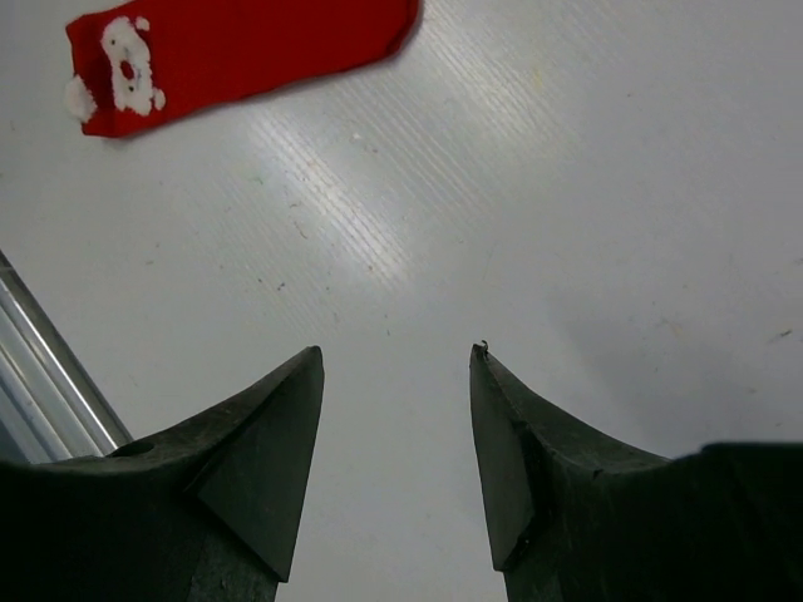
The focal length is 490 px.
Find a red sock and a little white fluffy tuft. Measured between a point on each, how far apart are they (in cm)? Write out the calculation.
Red sock: pixel (154, 62), depth ≈ 31.6 cm
Little white fluffy tuft: pixel (79, 100), depth ≈ 32.3 cm
Gap across the image ≈ 5.8 cm
Depth gap = 32.3 − 31.6 = 0.7 cm
Total distance = √(gap across the image² + depth gap²) = √(5.8² + 0.7²) = 5.8 cm
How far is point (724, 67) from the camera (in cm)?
22.4
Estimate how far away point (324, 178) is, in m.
0.295
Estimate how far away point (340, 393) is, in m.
0.307
